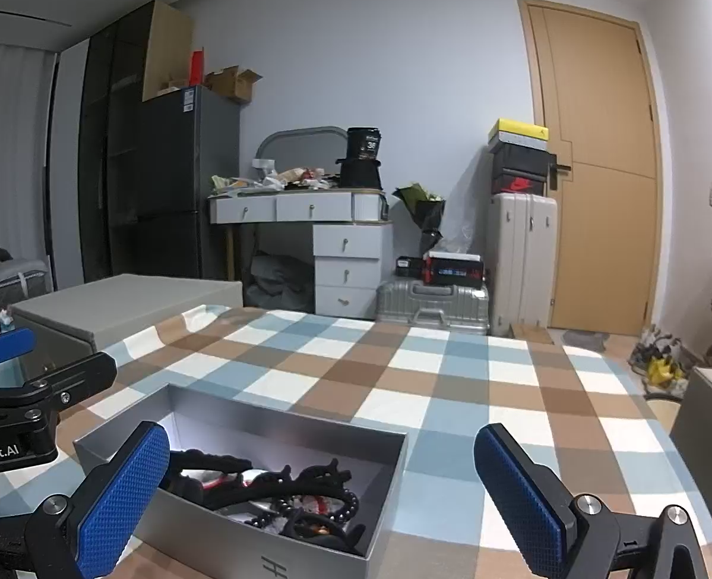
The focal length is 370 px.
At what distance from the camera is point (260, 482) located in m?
0.19

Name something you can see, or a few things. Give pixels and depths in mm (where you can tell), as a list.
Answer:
- jewelry (308, 494): 190 mm
- box (290, 530)
- table (433, 381): 405 mm

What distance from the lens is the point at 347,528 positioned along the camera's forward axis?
0.19 m

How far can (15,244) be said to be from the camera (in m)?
2.10

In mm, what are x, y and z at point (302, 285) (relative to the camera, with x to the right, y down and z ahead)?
(-300, -26, 2053)

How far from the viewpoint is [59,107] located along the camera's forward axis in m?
2.06

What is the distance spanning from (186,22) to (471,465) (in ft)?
10.45

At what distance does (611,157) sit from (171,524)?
2.47 metres

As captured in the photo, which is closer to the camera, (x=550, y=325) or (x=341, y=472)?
(x=341, y=472)

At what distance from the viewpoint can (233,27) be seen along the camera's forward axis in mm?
2091

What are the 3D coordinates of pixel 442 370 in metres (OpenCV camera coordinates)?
(0.108, 0.099, 0.437)

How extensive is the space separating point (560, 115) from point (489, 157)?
0.57 metres

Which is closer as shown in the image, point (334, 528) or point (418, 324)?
point (334, 528)

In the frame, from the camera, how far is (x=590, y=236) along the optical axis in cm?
186.3

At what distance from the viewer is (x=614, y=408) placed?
12.78 inches

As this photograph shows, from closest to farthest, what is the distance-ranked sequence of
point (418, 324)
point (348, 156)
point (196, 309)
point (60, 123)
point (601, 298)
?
point (196, 309)
point (418, 324)
point (348, 156)
point (601, 298)
point (60, 123)

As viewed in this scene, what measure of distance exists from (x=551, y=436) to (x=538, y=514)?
0.28m

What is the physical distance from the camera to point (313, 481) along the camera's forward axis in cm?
19.2
